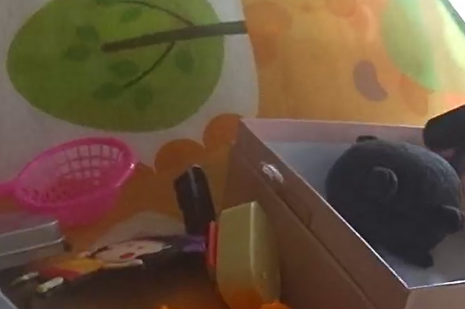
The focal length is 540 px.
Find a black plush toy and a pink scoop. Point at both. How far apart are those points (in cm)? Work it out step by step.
Black plush toy: at (397, 197), depth ~ 30.6 cm
Pink scoop: at (63, 179), depth ~ 33.5 cm
Offset in the image plane ~ 20.4 cm
Depth offset = 33.5 - 30.6 = 2.9 cm
Total distance = sqrt(offset in the image plane**2 + depth offset**2) = sqrt(20.4**2 + 2.9**2) = 20.6 cm
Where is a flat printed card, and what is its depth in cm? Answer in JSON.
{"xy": [114, 259], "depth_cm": 25.2}
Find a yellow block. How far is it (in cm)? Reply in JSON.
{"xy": [252, 255], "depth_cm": 23.9}
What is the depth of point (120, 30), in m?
0.387
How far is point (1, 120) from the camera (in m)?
0.370
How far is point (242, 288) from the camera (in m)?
0.236
